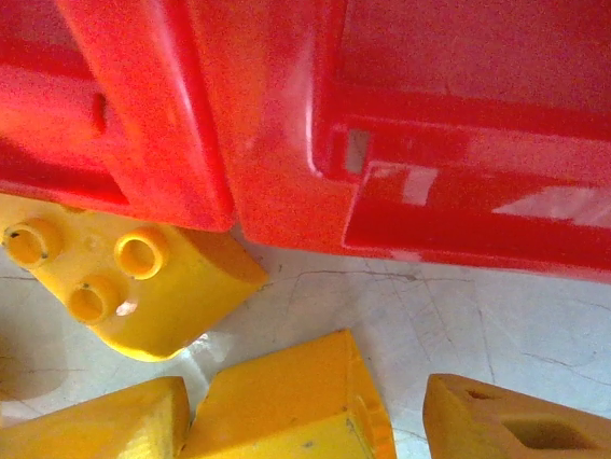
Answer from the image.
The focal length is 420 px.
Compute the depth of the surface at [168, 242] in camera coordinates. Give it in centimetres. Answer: 8.3 centimetres
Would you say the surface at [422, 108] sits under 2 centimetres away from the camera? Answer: no
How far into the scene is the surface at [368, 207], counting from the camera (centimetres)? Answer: 5.7 centimetres
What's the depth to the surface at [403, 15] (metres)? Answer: 0.082 metres
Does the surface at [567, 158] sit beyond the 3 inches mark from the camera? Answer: no
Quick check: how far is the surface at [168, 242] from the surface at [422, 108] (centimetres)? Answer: 5.6 centimetres
